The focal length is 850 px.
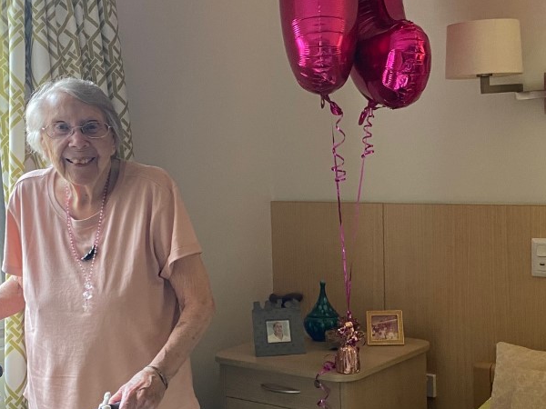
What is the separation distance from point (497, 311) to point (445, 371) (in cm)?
29

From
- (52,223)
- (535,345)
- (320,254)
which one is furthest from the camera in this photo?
(320,254)

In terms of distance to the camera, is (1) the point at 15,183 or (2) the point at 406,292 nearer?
(1) the point at 15,183

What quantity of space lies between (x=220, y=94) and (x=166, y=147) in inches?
13.2

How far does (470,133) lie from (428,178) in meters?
0.21

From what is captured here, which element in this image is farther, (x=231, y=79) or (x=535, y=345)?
(x=231, y=79)

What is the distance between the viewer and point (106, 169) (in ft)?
6.38

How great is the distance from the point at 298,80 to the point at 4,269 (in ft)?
2.95

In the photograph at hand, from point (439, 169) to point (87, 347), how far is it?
138 centimetres

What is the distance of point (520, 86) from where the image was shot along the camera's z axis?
252cm

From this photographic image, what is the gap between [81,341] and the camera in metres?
1.89

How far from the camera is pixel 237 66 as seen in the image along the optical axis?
3119 mm

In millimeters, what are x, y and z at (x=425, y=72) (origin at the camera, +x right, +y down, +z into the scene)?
(405, -350, 2244)

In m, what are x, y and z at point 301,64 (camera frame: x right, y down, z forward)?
(0.08, -0.36, 2.22)

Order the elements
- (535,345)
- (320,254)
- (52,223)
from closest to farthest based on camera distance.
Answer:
(52,223) → (535,345) → (320,254)

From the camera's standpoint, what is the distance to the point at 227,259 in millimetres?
3065

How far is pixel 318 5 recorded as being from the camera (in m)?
2.14

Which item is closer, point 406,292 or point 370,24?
point 370,24

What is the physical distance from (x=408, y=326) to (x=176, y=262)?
1.19 metres

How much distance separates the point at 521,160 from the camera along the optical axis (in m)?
2.60

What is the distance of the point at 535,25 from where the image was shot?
8.37 feet

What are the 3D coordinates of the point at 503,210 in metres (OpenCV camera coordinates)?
(0.72, 0.02, 2.61)

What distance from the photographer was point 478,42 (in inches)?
92.8
